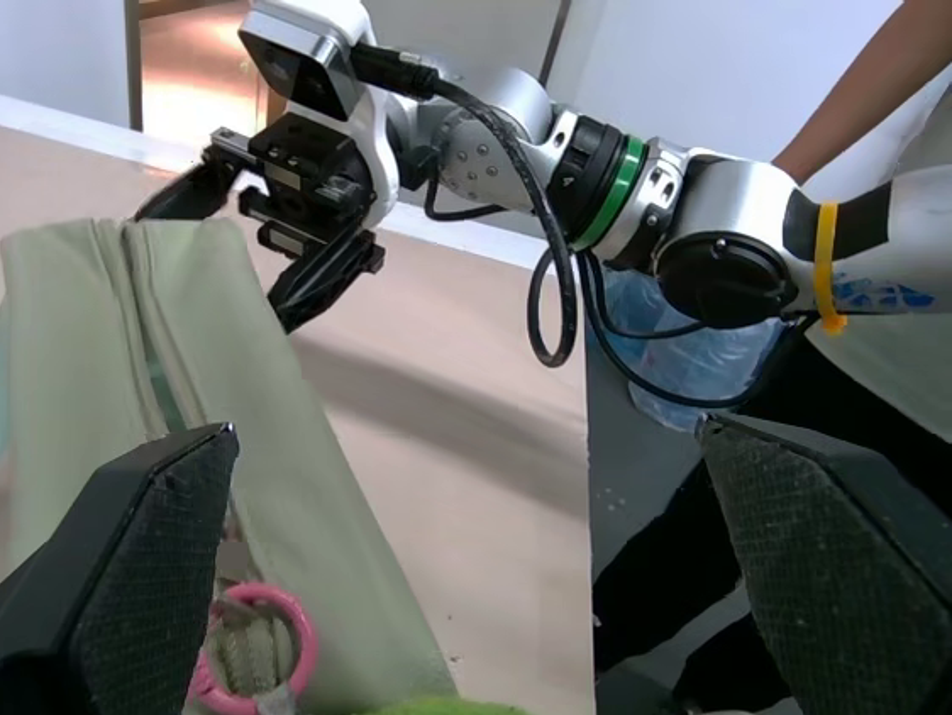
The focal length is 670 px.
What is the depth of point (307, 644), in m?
0.173
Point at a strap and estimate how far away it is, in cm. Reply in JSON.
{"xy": [834, 322], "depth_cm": 32.1}
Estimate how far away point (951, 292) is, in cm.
28.4
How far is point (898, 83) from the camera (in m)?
0.733
